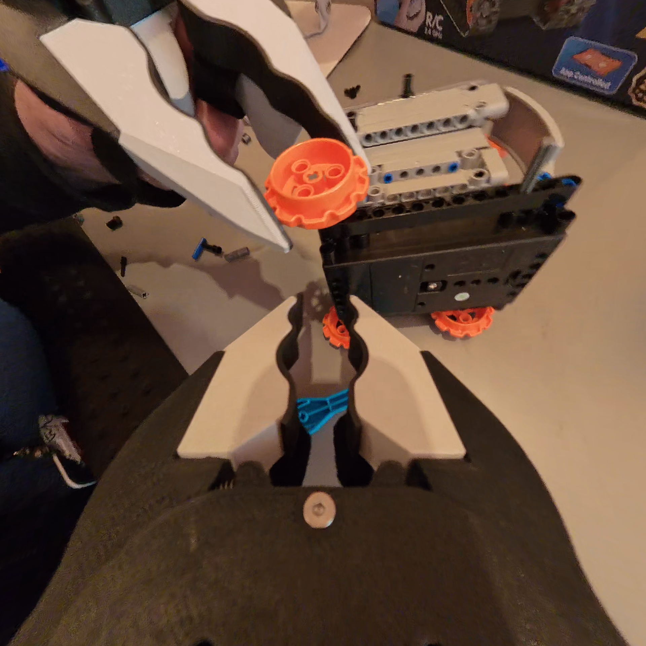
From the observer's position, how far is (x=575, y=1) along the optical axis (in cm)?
20.1

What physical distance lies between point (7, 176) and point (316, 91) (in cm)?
23.1

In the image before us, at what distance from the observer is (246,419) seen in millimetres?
70

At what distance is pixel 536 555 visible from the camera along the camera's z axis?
47mm

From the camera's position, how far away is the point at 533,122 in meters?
0.109

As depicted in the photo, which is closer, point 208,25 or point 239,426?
point 239,426

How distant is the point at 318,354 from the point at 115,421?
0.173 m

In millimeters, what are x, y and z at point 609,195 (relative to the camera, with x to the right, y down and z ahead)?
(215, -96, 204)

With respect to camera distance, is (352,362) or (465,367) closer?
(352,362)

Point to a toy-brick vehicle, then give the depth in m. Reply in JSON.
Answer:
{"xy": [444, 244], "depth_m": 0.125}

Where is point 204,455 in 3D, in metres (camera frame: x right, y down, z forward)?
(-0.027, 0.030, 0.062)

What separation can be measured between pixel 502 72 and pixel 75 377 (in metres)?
0.492

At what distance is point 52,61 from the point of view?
89mm

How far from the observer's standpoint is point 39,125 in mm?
157

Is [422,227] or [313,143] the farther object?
[422,227]

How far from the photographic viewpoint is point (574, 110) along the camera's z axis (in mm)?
233

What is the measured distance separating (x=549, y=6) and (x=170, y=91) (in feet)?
0.978

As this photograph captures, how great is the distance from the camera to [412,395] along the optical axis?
0.255 ft
